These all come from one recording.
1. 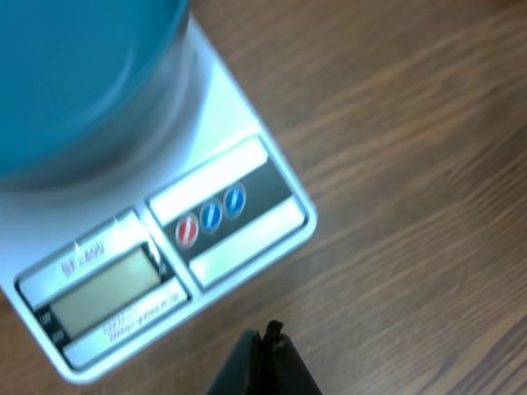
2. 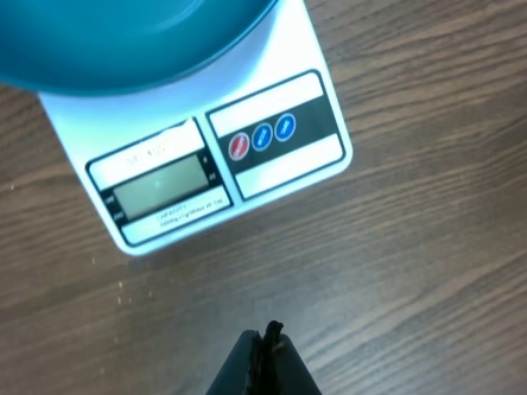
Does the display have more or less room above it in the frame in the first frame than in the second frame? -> more
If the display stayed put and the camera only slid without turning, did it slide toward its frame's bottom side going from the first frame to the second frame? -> yes
